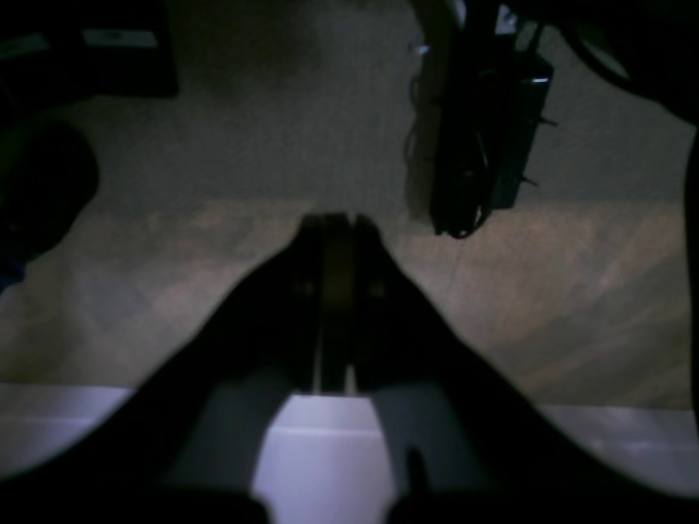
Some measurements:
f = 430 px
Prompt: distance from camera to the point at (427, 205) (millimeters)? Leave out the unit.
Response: 652

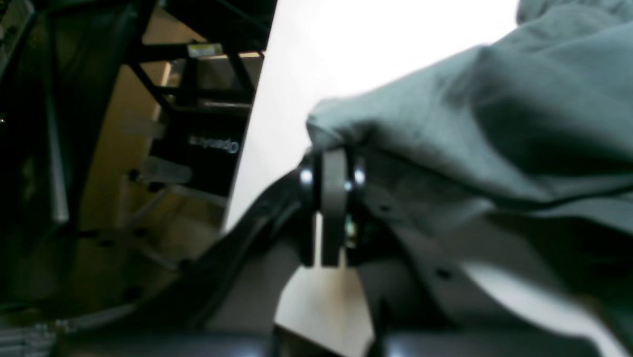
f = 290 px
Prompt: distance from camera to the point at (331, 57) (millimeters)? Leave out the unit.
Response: 333

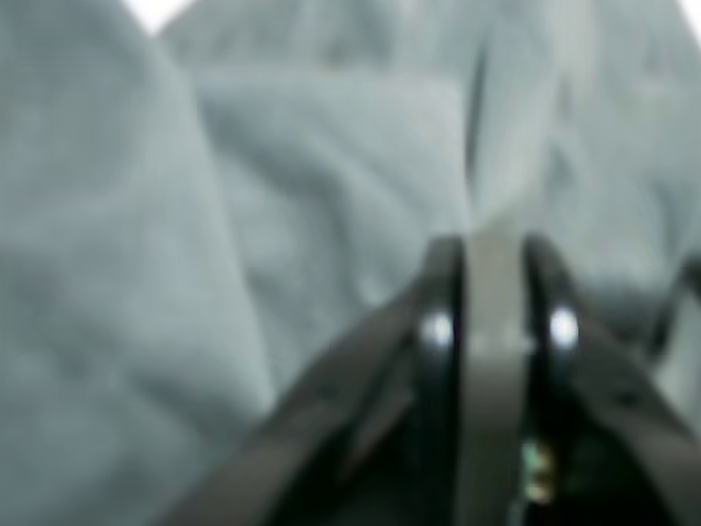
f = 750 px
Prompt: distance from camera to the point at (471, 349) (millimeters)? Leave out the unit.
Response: 92

